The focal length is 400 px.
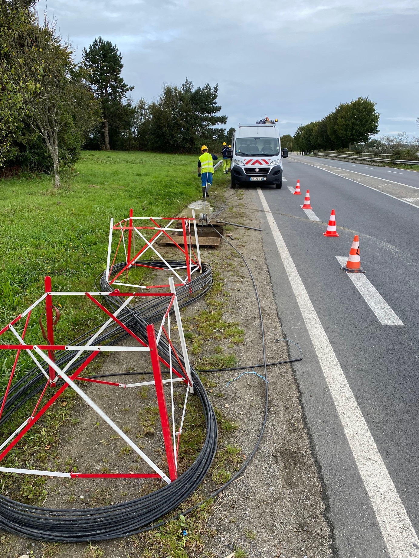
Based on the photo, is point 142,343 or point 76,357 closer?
point 76,357

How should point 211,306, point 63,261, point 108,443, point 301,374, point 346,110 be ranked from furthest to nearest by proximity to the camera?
point 346,110 > point 63,261 > point 211,306 > point 301,374 > point 108,443

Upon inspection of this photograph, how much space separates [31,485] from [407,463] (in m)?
2.66

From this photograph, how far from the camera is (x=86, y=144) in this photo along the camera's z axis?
151 ft

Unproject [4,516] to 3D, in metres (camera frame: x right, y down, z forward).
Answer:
(-1.29, 1.49, 2.47)

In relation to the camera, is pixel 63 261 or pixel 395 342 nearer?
pixel 395 342

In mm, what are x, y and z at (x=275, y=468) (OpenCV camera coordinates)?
(468, 1349, 2804)

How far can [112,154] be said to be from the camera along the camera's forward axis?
38.6m

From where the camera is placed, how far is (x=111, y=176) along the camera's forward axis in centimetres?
2074

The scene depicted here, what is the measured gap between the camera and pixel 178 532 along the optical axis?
236 cm

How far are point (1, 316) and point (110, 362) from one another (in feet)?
6.14

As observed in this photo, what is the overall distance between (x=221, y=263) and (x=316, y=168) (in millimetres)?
25615

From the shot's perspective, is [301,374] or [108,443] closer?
[108,443]

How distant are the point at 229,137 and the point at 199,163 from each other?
42.1 m

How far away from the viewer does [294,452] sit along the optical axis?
2945 mm

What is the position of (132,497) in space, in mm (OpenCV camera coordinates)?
(-517, 1463, 2630)

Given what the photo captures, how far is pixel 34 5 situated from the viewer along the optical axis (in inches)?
488

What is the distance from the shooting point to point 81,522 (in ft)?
7.79

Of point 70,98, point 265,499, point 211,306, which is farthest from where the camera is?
point 70,98

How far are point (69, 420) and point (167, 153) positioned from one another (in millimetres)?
48509

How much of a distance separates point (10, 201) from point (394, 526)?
42.8 ft

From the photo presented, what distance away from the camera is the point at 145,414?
3.42m

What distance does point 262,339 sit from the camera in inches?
180
